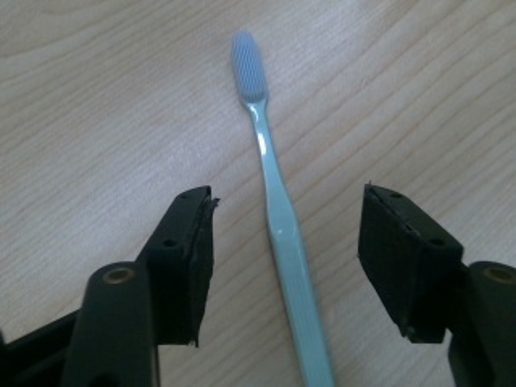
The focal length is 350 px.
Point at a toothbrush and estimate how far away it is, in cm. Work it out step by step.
Pixel: (247, 68)
Endpoints: (266, 213), (291, 207)
Size in pixels = √((291 − 266)² + (213 − 207)²) = 26 px
Real size ≈ 1.1 cm
Distance = focal length × real size ÷ size in pixels = 350 × 1.1 ÷ 26 = 14.8 cm
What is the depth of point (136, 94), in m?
0.151
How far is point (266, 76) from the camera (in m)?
0.151
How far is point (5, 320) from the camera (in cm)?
15.4
